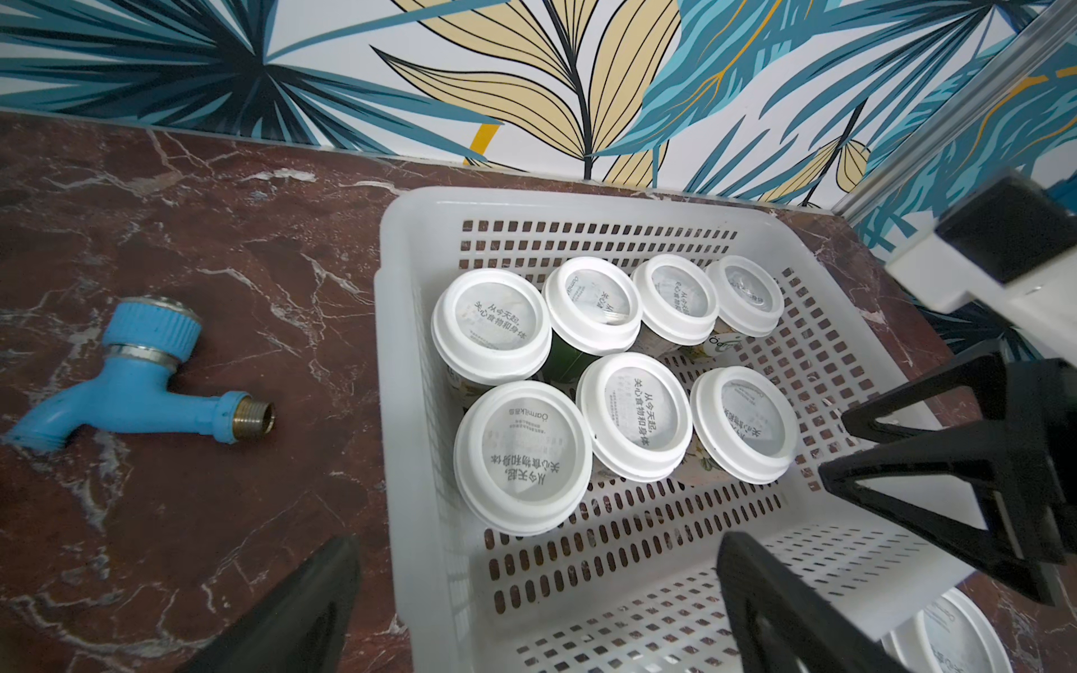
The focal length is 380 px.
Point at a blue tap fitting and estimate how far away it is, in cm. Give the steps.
Location: (133, 385)
Edges: (134, 297), (140, 433)
Apparent size = √((140 - 134)² + (433 - 297)²) = 136 px
Actual size ≈ 7.1 cm
Depth = focal length · actual size / apparent size = 380 · 7.1 / 136 = 19.8 cm
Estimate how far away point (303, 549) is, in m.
0.209
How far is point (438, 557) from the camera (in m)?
0.137
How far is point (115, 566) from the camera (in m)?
0.184
